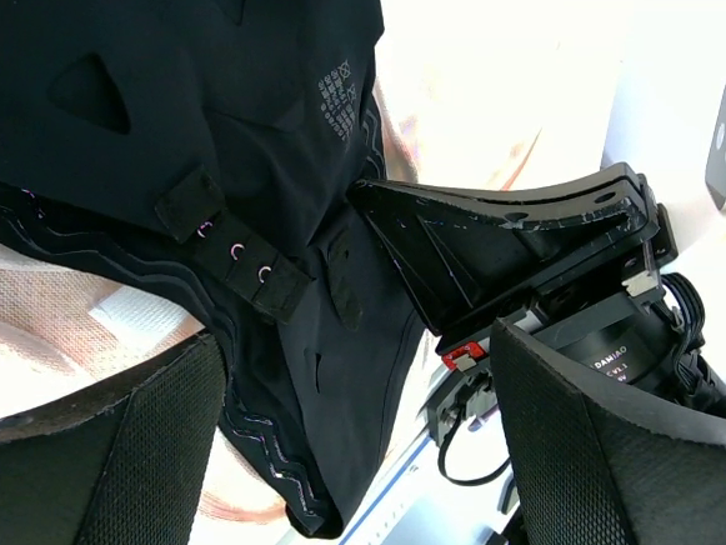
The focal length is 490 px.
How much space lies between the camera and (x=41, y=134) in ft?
0.33

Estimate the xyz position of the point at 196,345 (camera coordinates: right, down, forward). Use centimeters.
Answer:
(-4.1, 1.8, 12.0)

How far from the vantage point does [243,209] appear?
15.5 centimetres

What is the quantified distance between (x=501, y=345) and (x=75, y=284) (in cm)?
12.5

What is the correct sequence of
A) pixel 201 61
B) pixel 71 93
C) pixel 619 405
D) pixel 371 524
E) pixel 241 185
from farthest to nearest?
1. pixel 371 524
2. pixel 241 185
3. pixel 201 61
4. pixel 71 93
5. pixel 619 405

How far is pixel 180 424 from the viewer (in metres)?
0.11

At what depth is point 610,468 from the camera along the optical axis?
7.5cm

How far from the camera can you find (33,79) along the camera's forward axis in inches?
3.89

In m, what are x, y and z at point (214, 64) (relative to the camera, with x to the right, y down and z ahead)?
(-0.040, -0.056, 0.131)

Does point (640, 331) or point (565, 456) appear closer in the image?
point (565, 456)

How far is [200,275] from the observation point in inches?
5.62

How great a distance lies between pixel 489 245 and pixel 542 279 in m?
0.03

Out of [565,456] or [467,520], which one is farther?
[467,520]

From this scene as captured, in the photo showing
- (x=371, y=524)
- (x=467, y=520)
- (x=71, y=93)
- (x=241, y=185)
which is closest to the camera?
(x=71, y=93)

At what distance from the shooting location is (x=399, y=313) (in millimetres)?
265

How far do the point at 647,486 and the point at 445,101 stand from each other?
0.24m

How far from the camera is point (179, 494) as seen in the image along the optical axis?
10.7cm

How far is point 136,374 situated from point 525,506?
3.64 inches

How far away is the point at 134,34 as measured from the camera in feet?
0.36

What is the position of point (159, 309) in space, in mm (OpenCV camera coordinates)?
(-69, 12, 164)

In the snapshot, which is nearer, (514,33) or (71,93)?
(71,93)

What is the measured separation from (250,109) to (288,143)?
0.057 feet

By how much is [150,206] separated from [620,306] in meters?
0.16
